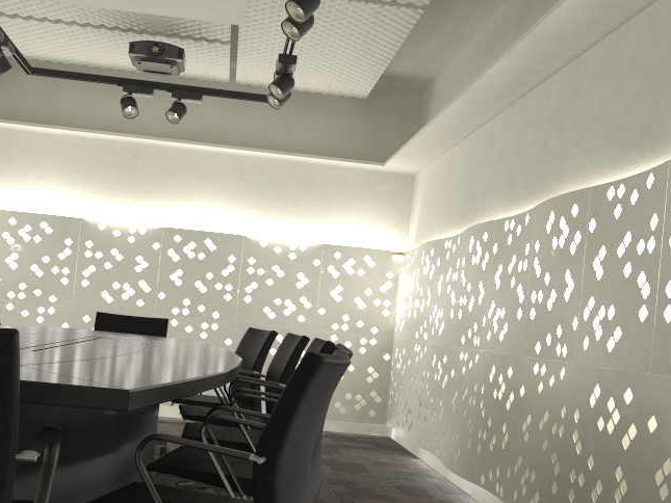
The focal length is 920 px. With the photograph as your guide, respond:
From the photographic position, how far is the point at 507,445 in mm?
4034

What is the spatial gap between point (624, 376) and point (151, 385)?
170cm

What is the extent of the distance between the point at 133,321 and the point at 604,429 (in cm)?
303

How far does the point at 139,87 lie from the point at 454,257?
2.05m

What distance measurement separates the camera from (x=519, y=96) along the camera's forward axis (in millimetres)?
4622

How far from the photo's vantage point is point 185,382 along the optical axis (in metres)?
2.05

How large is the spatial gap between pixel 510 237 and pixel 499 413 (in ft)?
2.96

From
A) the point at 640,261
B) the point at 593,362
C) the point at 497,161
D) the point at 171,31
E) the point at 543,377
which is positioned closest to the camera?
the point at 640,261

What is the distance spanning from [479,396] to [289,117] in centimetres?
326

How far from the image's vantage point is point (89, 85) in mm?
6917

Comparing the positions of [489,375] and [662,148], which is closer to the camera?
[662,148]

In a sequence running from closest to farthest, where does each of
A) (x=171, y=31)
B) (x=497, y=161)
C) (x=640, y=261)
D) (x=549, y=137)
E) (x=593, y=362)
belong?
(x=640, y=261), (x=593, y=362), (x=549, y=137), (x=497, y=161), (x=171, y=31)

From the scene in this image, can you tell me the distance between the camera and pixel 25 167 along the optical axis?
681 centimetres

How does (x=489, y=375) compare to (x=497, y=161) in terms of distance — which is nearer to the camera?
(x=489, y=375)

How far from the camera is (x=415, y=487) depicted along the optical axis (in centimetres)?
480

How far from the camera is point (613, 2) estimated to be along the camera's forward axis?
3295 millimetres

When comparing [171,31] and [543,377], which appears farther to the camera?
[171,31]

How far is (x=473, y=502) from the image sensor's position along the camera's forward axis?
4548mm

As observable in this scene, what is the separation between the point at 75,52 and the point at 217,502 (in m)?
4.94

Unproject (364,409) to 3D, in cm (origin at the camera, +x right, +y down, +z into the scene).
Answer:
(22, 119, 685)

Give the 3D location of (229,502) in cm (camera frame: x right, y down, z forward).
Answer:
(-24, 57, 207)

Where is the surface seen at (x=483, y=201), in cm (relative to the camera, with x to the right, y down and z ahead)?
(81, -28, 514)

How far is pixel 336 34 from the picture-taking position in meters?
5.44
